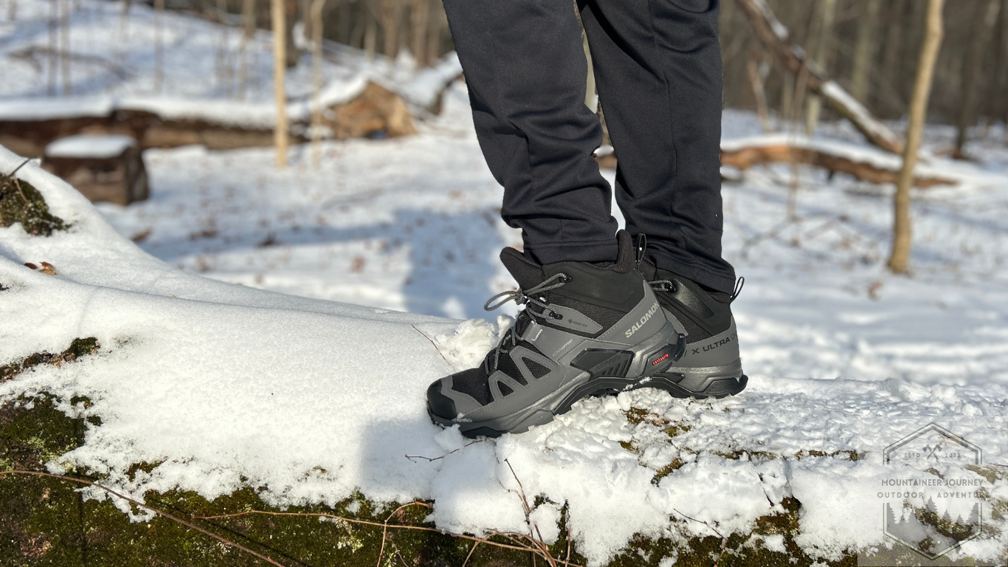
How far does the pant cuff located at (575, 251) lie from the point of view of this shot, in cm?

That's 80.0 cm.

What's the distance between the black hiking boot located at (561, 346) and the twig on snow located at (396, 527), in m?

Straight line: 0.257 m.

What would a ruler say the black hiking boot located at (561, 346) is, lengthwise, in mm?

Roughly 282 mm at its longest.

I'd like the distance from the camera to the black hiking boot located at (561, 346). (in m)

Depth: 0.797 m.

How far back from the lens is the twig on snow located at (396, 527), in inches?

I'd estimate 27.3 in.

